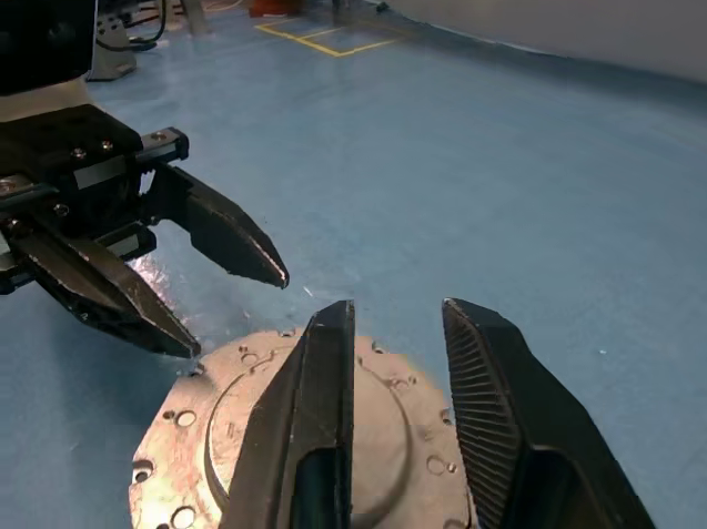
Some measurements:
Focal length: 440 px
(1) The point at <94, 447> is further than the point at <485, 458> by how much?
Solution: around 10.4 cm
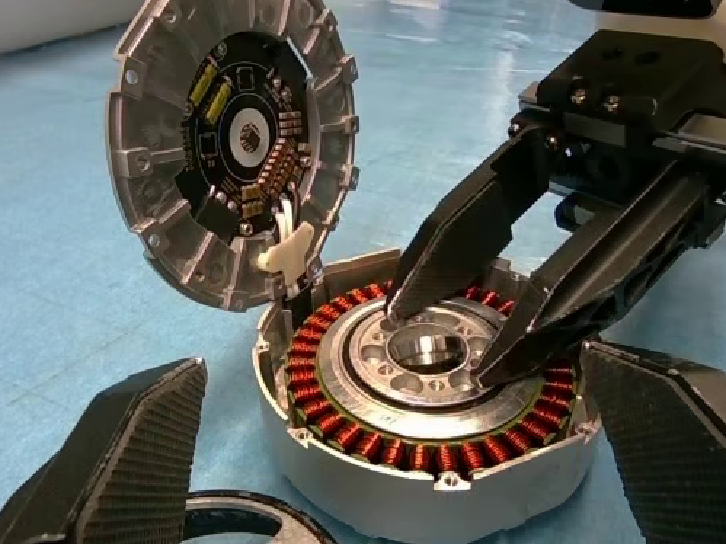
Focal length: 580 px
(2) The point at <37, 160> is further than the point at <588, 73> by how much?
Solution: around 16.5 cm
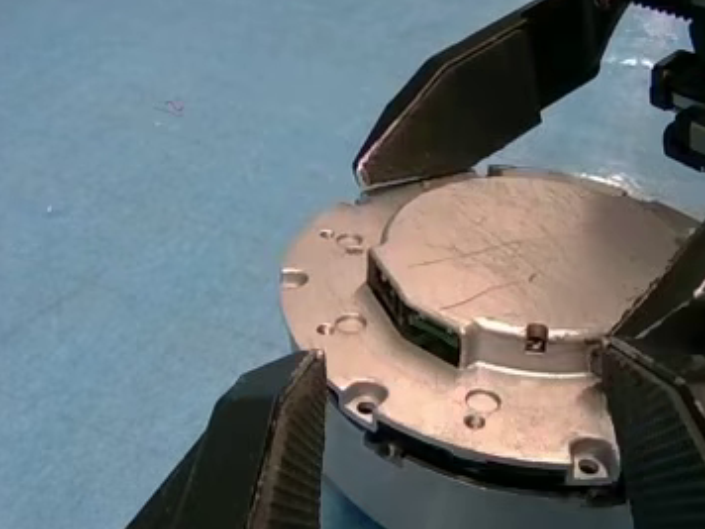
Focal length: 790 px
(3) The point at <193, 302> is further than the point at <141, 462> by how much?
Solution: around 3.5 cm
